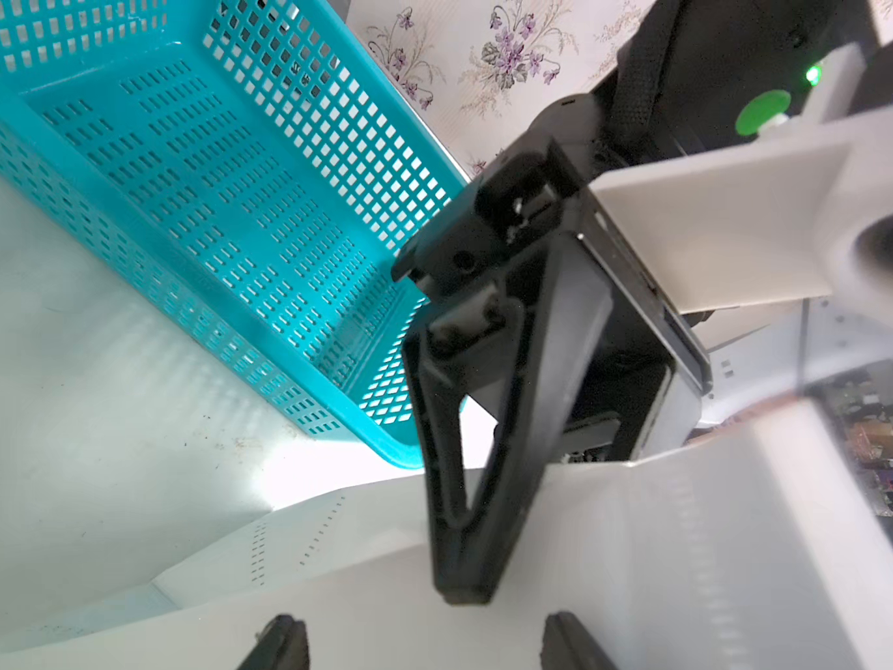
What is the vertical displacement of the turquoise basket at pixel (210, 134) from the gripper axis in the gripper's own frame? Measure in inches. Roughly is fine. Tell me briefly.
4 inches up in the wrist view.
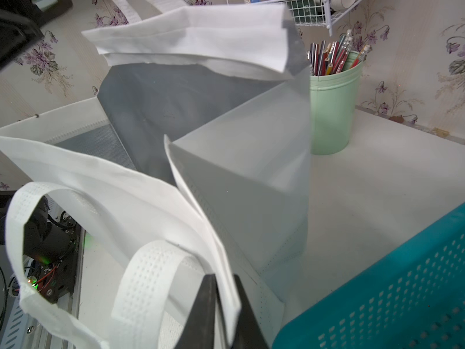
What is the vertical displacement of the turquoise basket at pixel (420, 301) from the gripper axis in the gripper's own frame? Measure in inches. Roughly is fine. Tell me briefly.
4 inches down in the wrist view.
